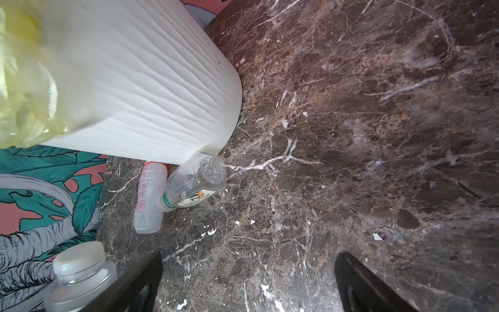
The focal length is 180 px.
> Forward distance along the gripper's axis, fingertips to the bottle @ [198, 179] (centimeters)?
About 15.4 centimeters, forward only.
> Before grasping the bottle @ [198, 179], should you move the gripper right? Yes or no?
No
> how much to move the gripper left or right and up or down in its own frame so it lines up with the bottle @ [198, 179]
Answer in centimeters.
Move 7.3 centimeters to the left and 5.0 centimeters down.
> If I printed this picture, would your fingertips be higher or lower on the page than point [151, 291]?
In the picture, the fingertips appear higher than point [151, 291].
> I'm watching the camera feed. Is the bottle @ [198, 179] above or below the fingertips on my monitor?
In the picture, the bottle @ [198, 179] is above the fingertips.
